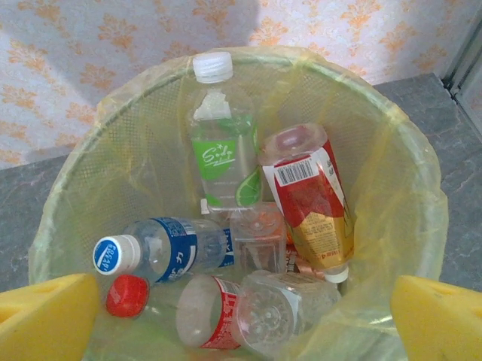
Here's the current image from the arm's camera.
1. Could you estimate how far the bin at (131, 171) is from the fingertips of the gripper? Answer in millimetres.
roughly 225 mm
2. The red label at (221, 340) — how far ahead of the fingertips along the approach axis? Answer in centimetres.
roughly 9.5 cm
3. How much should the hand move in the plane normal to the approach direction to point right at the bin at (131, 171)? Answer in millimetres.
left 110 mm / down 46 mm
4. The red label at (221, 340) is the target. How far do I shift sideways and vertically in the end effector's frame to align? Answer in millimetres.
left 19 mm / down 161 mm
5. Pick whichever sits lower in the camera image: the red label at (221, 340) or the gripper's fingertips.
the red label at (221, 340)
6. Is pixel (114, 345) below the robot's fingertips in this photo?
yes
